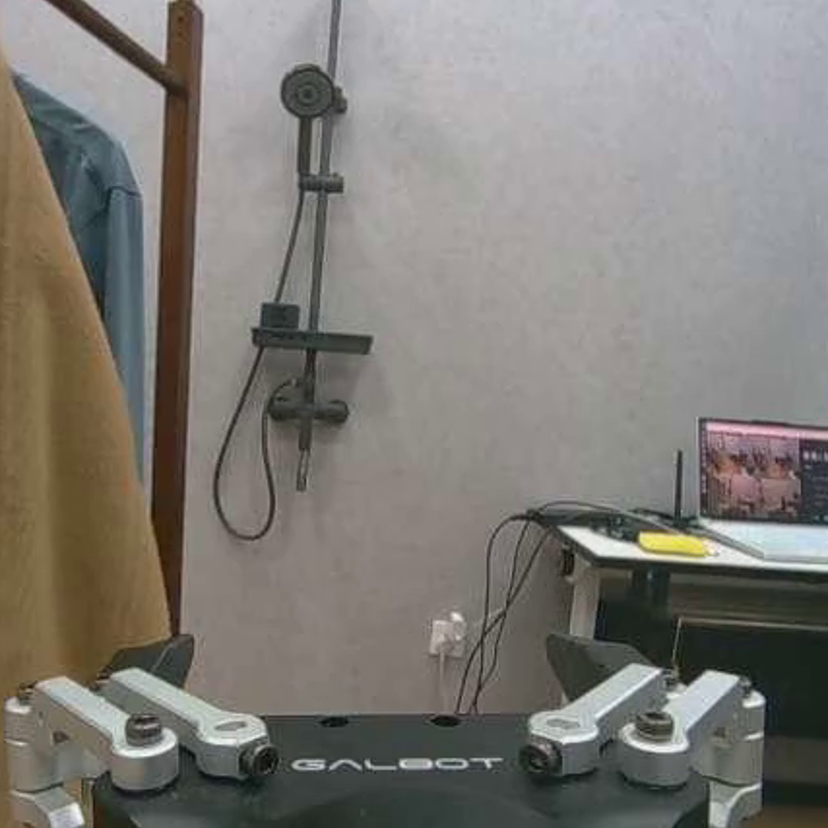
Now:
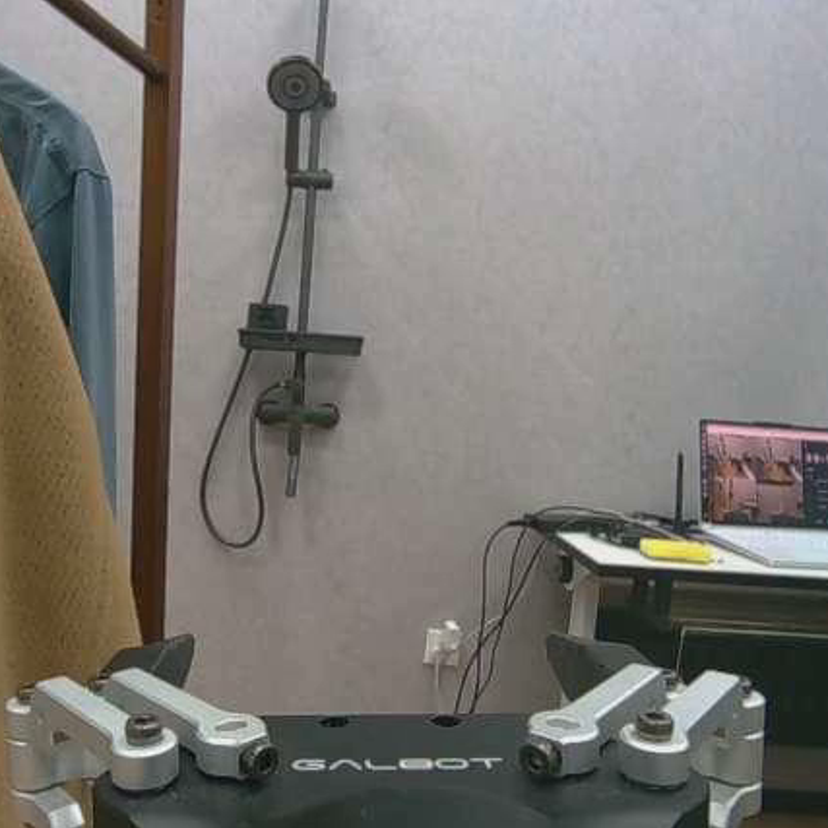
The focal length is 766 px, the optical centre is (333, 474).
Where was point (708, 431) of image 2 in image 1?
[708, 429]
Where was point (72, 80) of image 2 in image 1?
[92, 86]
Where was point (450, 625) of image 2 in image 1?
[455, 616]
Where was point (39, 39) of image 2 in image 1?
[61, 47]
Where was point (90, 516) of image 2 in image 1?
[125, 495]
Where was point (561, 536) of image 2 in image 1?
[562, 530]
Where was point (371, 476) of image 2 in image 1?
[379, 471]
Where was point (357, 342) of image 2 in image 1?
[366, 341]
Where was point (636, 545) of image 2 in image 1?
[636, 539]
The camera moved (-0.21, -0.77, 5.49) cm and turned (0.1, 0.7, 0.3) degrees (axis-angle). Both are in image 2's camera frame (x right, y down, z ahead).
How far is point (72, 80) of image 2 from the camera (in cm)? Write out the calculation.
Match in image 1: (92, 86)
Lens distortion: small
Corrected for the turn = (92, 86) rotated by (-0.1, -0.7, -0.3) degrees = (80, 87)
Parallax in x = 80 − 72 = 8 px, too small to triangulate
Estimated depth ≈ 172.2 cm
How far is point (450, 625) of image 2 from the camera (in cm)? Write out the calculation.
Match in image 1: (455, 616)
Lens distortion: small
Corrected for the turn = (455, 616) rotated by (-0.1, -0.7, -0.3) degrees = (446, 617)
Parallax in y = 617 − 625 = -8 px, too small to triangulate
Estimated depth ≈ 187.5 cm
